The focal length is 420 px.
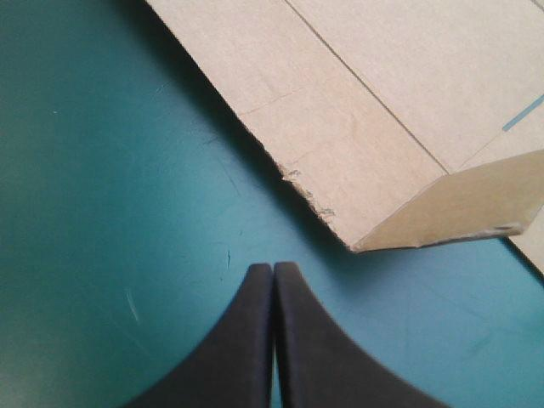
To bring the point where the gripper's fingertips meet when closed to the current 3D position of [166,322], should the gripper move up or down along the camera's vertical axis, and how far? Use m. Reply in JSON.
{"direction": "down", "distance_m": 0.040}

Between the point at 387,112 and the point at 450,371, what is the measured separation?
0.521 feet

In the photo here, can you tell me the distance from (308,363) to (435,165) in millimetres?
229

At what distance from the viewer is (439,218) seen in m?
0.199

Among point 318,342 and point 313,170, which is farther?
point 313,170

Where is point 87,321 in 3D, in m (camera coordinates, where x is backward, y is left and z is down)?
(-0.211, 0.090, 0.069)

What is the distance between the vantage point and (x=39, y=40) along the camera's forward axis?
27.3 cm

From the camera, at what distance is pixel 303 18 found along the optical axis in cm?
30.8

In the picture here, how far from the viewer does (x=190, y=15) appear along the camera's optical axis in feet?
0.917

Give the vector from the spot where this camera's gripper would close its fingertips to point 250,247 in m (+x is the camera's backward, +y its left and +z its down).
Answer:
(-0.116, 0.012, 0.005)

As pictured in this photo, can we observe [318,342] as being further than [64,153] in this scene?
No

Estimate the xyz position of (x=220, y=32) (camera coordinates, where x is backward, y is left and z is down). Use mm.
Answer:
(-281, 32, -100)

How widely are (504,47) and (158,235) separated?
28.6 centimetres

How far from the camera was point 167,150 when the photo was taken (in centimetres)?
25.4

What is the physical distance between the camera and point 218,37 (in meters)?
0.278

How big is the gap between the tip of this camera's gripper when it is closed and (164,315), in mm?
117

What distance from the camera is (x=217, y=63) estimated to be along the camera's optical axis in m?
0.268

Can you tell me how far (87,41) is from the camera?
0.277 metres

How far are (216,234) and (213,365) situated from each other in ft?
0.550

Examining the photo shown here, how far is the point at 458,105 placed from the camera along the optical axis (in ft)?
0.960

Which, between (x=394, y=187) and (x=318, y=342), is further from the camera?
(x=394, y=187)

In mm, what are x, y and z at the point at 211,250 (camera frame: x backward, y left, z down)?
(-233, 32, 37)

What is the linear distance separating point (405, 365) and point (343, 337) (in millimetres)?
167

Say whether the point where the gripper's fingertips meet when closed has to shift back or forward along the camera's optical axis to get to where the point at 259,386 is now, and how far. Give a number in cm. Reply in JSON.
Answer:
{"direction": "back", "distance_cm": 5.6}

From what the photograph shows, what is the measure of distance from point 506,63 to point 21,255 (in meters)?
0.342
